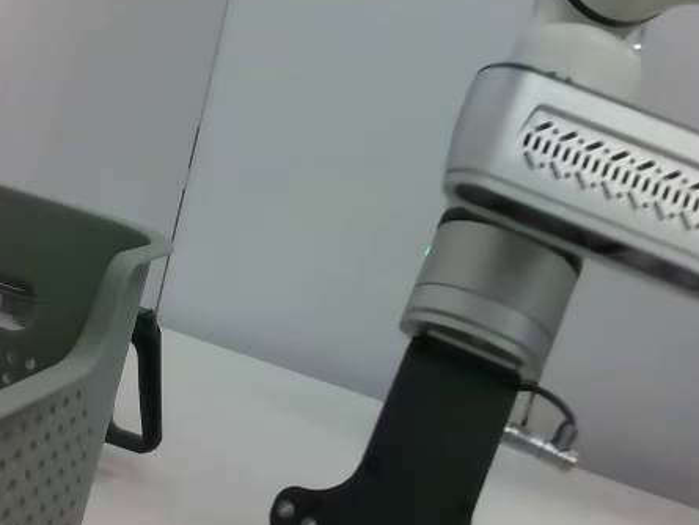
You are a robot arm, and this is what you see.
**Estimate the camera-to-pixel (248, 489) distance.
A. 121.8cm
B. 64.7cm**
B.

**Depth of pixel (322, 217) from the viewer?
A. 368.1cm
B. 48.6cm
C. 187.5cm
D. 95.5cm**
D.

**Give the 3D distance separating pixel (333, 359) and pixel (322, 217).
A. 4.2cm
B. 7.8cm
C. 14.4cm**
C.

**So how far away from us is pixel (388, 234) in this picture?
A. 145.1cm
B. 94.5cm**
B.

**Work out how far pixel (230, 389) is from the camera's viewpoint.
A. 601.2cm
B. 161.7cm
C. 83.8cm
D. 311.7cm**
C.

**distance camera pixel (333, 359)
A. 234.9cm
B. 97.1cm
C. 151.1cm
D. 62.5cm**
B.

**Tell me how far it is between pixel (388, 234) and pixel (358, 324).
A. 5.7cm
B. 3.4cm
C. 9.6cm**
C.

